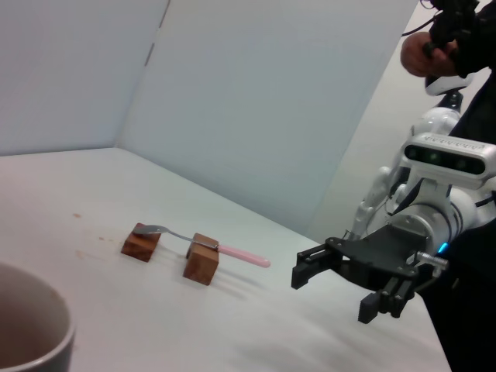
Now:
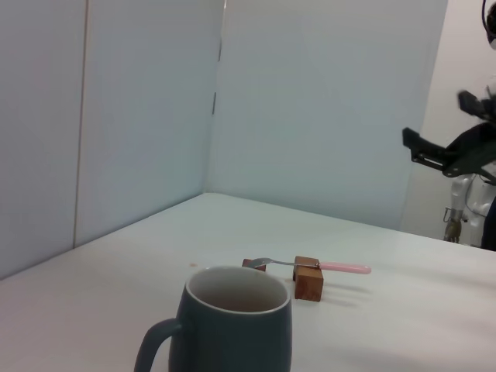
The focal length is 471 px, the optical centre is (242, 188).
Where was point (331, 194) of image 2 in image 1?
[247, 182]
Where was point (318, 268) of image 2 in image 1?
[215, 250]
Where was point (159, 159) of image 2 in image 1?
[70, 92]
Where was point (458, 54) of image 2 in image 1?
[394, 90]
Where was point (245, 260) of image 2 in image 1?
[138, 224]
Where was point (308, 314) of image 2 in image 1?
[191, 296]
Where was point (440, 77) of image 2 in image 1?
[373, 106]
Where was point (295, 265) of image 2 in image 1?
[193, 242]
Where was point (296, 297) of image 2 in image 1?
[184, 275]
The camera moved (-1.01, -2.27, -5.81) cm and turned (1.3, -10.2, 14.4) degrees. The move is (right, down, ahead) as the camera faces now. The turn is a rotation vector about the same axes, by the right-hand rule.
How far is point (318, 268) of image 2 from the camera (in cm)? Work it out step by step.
Same point in image 1: (215, 250)
Lens distortion: small
Corrected for the turn = (215, 250) rotated by (-1.3, 10.2, -14.4) degrees = (316, 256)
Shift in y = 256 - 268 = -12 px
Pixels from centre = 256 - 188 = 68 px
Depth = (focal length * move down - pixels from centre * move ahead) / shift = (471 * (-2.27) - 68 * (-5.81)) / (-12) = (-1069.17 - (-395.08)) / (-12) = -674.09 / (-12) = 56.2 cm
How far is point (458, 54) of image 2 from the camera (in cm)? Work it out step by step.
Same point in image 1: (394, 90)
Lens distortion: small
Corrected for the turn = (394, 90) rotated by (-1.3, 10.2, -14.4) degrees = (460, 46)
Shift in y = 46 - 54 = -8 px, too small to triangulate
Depth ~ 239.5 cm
